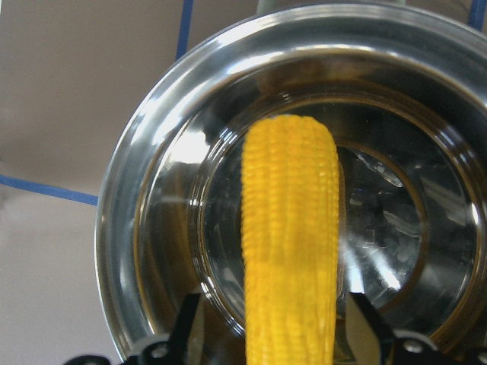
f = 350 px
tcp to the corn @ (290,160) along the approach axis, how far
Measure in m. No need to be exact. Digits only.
0.03
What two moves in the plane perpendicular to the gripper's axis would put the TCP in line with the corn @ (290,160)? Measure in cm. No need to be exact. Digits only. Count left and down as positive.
(-1, -7)
